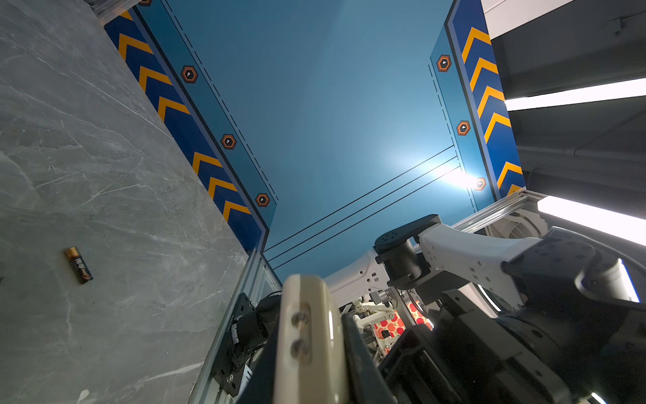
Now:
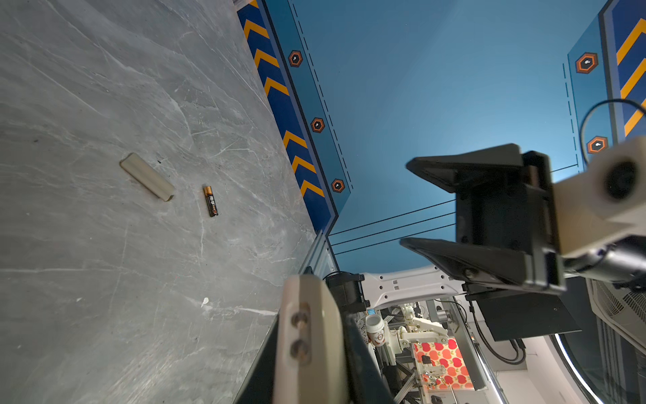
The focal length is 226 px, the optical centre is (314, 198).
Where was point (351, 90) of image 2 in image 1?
[256, 101]
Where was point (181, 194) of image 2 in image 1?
[23, 270]
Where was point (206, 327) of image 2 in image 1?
out of view
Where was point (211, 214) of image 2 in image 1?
[81, 281]
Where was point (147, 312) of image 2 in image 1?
out of view
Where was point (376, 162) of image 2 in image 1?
[295, 169]
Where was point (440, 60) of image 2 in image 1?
[334, 67]
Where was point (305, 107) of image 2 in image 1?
[210, 124]
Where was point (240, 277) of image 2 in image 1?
[140, 343]
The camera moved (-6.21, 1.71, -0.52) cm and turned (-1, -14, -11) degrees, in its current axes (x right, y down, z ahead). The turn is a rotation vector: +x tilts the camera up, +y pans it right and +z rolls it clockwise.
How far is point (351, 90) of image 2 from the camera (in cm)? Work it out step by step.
In image 1: (256, 101)
Lens distortion: small, but non-square pixels can throw off triangulation
Depth by eye ≈ 68.3 cm
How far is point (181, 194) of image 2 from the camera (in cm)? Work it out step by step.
In image 1: (23, 270)
Lens distortion: small
Without the rotation = (23, 270) rotated by (1, 14, 11) degrees = (131, 211)
Parallax in x = 131 − 181 = -50 px
Pixels from centre = 131 − 314 = -183 px
Depth = (focal length × move right − pixels from centre × move ahead) / parallax = (226 × (-6.21) − (-183) × (-0.52)) / (-50) = (-1403.46 − 95.16) / (-50) = -1498.62 / (-50) = 30.0 cm
